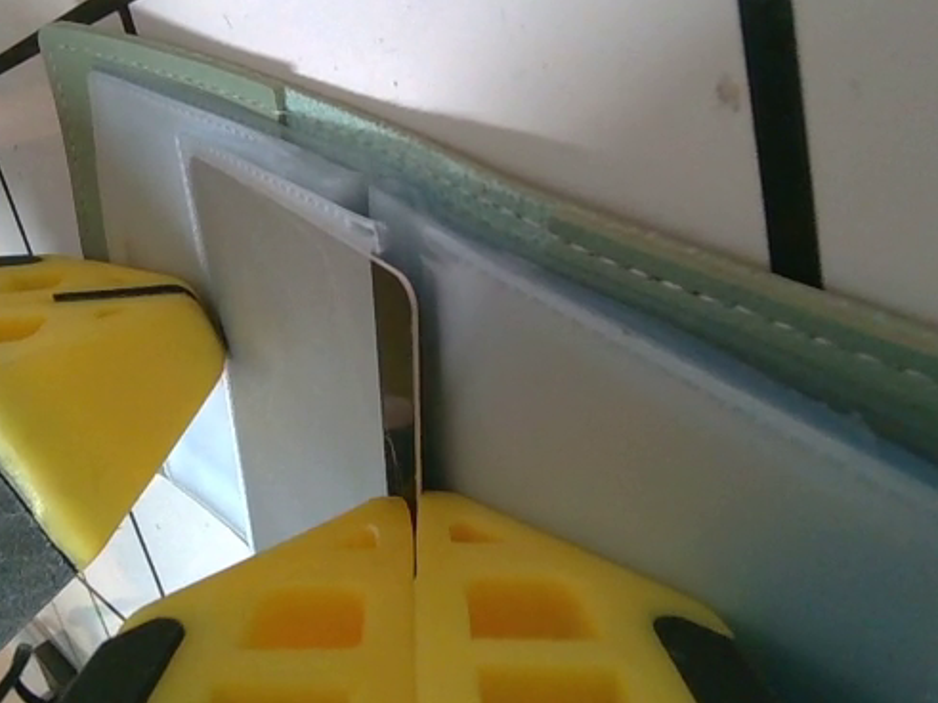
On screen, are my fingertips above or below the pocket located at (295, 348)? In the picture, the fingertips are below the pocket located at (295, 348).
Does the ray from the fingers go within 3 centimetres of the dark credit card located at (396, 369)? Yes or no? yes
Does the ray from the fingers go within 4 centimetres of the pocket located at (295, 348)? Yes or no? yes
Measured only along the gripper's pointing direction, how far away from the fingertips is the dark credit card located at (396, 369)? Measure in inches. Close to 0.4 inches.
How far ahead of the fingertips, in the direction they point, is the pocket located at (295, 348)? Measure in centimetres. That'd be 2.6 centimetres.
